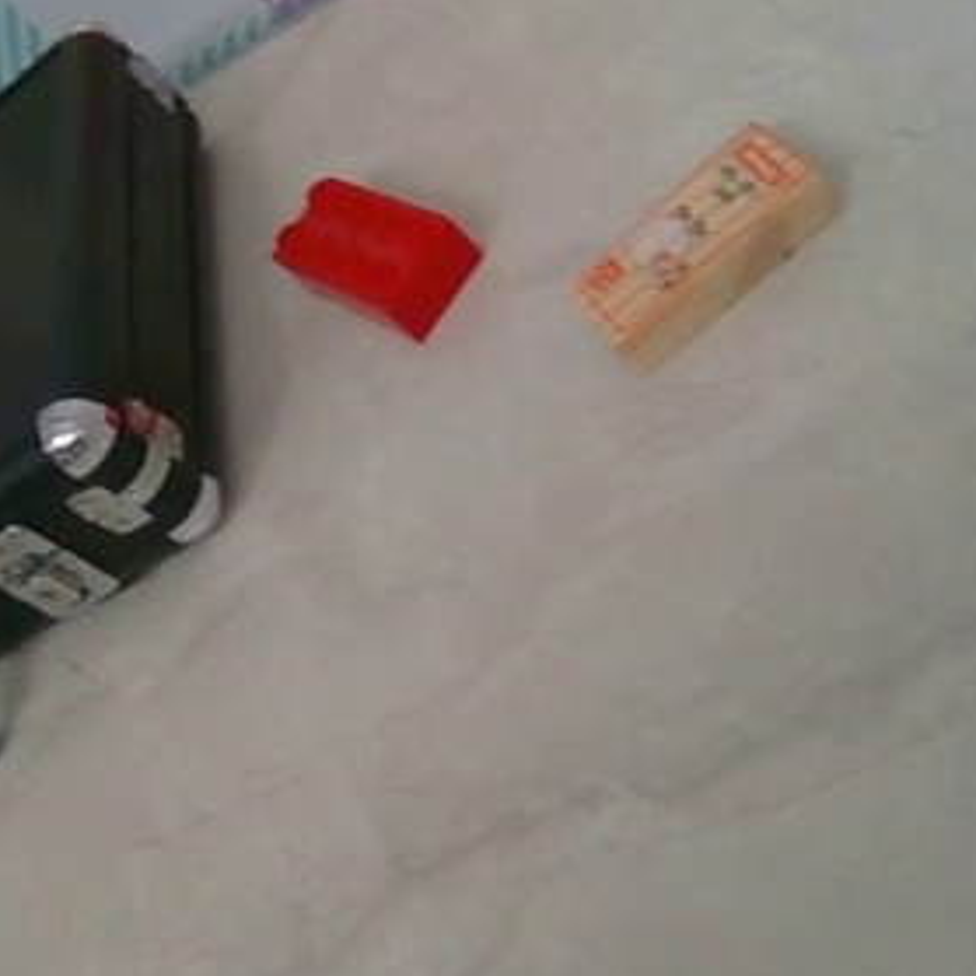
Q1. In a mirror-image copy of this picture, where would the small tan block seen at <708, 243> be relative to the red block seen at <383, 257>: right or left?
A1. left

Q2. To crop this photo so the red block seen at <383, 257> stays in but the small tan block seen at <708, 243> is cut off, which side should I trim from, right or left?
A2. right

